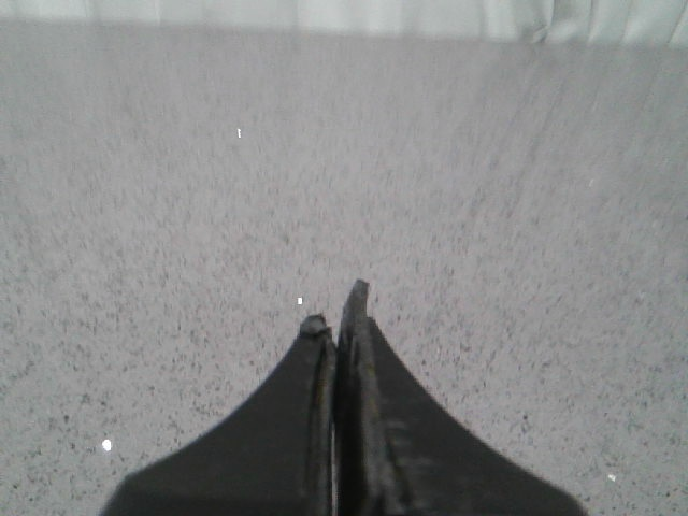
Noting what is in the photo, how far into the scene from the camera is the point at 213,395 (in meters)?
0.287

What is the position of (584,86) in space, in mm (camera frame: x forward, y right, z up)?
(628, 283, 174)

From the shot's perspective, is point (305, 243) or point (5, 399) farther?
point (305, 243)

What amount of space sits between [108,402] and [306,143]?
0.294 metres

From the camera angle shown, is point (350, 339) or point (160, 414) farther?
point (160, 414)

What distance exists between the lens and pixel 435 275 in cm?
36.7

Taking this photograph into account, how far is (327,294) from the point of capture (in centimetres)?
34.9

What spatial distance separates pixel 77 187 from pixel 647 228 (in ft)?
1.496

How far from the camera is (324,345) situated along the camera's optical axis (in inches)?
4.07

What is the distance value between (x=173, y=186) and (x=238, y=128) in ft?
0.358

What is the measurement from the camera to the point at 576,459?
268mm

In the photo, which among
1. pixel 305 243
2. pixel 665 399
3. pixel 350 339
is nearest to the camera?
pixel 350 339

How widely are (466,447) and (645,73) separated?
73.1 cm

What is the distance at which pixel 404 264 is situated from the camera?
0.374 metres

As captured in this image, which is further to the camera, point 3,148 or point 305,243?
point 3,148

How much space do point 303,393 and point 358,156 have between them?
0.416 meters

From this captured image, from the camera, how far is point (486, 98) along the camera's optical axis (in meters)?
0.592

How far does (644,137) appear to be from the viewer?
53.7cm

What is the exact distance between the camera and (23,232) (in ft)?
1.260

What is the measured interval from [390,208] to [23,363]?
0.884 feet

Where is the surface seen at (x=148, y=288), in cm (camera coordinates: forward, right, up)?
(34.6, -12.8, -3.6)

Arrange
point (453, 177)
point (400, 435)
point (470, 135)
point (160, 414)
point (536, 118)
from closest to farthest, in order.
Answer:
point (400, 435)
point (160, 414)
point (453, 177)
point (470, 135)
point (536, 118)

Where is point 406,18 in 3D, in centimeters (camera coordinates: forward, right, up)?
(72.0, 8.4, 29.2)
